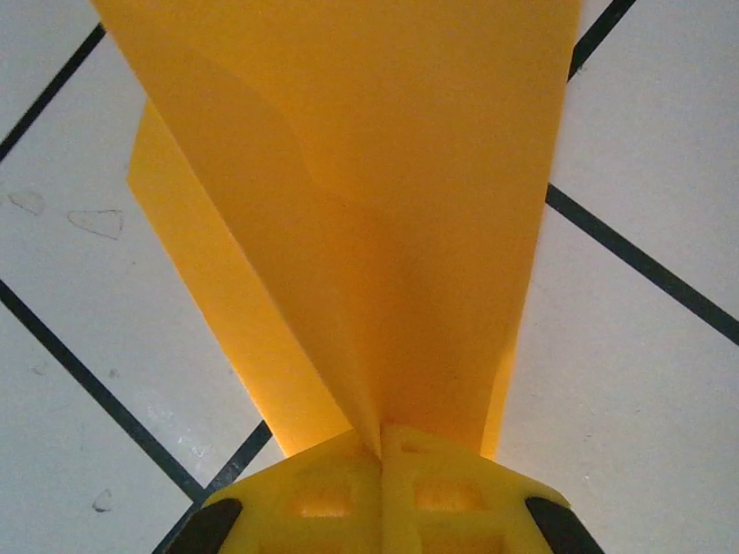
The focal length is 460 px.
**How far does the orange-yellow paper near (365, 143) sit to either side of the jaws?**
0.003 meters left

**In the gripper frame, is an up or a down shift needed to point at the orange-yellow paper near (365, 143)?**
up

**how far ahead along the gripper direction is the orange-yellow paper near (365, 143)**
0.036 meters

